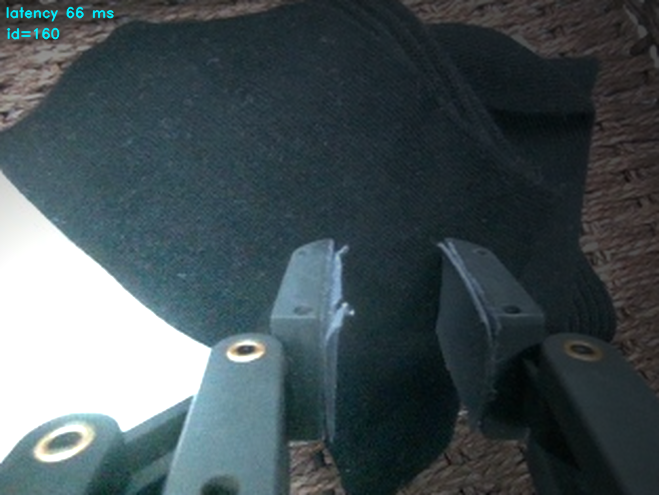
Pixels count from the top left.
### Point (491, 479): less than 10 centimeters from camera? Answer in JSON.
{"result": false}

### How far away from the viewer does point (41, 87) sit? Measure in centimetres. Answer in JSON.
{"result_cm": 17.7}

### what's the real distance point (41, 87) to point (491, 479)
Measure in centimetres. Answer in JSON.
{"result_cm": 21.8}

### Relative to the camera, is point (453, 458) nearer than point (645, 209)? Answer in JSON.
{"result": true}

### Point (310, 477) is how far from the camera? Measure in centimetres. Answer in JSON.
{"result_cm": 15.1}

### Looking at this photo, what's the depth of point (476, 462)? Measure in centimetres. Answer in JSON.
{"result_cm": 15.4}

